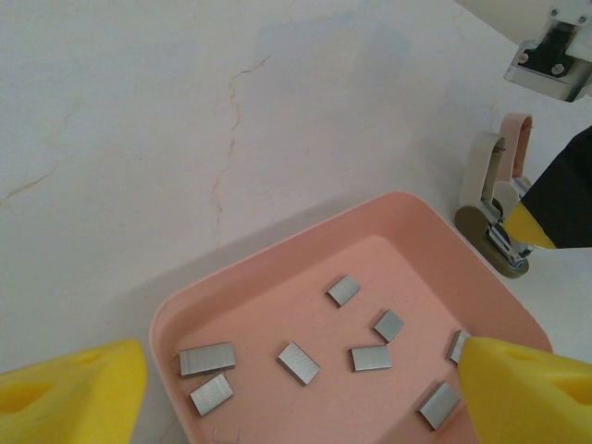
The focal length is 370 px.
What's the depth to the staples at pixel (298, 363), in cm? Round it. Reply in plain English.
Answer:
From where the picture was taken, the staples at pixel (298, 363) is about 19 cm away.
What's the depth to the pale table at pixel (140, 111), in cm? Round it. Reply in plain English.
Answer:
From where the picture was taken, the pale table at pixel (140, 111) is about 28 cm away.
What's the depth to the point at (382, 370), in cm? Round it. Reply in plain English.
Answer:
From where the picture was taken, the point at (382, 370) is about 21 cm away.
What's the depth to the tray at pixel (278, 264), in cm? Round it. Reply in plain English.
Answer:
From where the picture was taken, the tray at pixel (278, 264) is about 20 cm away.
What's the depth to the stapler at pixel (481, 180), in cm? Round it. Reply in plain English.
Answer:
From where the picture was taken, the stapler at pixel (481, 180) is about 26 cm away.
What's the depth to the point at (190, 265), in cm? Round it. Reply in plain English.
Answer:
From where the picture was taken, the point at (190, 265) is about 22 cm away.
